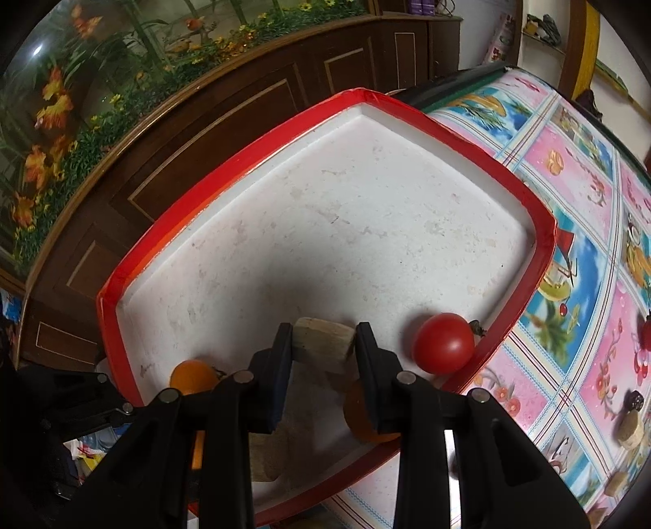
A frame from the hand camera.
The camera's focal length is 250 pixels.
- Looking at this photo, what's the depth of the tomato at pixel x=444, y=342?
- It's 0.103 m away.
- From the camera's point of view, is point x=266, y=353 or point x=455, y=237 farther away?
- The more distant is point x=455, y=237.
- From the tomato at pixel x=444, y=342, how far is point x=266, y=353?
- I get 0.079 m.
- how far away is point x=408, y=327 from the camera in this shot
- 0.131 m or so.
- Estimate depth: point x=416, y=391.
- It's 0.069 m away.
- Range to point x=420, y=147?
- Close to 0.179 m.
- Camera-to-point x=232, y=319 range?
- Approximately 0.150 m.
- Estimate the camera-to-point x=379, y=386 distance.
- About 0.076 m.
